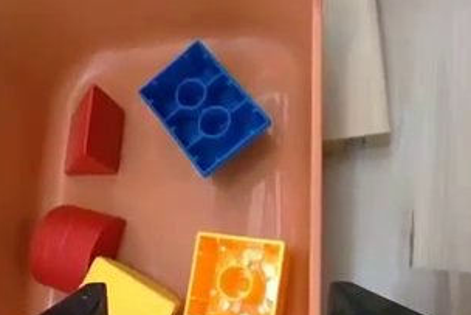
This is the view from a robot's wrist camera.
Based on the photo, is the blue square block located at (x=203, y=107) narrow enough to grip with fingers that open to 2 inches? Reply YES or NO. YES.
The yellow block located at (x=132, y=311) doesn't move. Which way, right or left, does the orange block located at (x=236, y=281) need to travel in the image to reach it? left
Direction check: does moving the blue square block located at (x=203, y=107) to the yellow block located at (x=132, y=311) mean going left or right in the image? left
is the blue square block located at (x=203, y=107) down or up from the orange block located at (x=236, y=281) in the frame up
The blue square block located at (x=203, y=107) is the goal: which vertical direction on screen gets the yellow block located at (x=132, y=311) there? up
